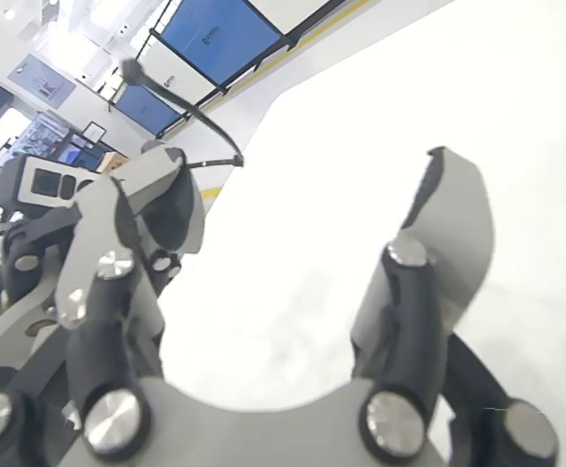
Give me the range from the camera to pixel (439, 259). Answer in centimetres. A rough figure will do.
9cm.
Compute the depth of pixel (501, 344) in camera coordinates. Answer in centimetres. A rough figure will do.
21cm.
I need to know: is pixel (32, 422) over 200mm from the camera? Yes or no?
No.
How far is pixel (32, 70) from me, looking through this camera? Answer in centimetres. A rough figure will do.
370cm.
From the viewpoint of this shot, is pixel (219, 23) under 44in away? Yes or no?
No.
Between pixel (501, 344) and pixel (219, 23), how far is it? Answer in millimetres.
3167mm.
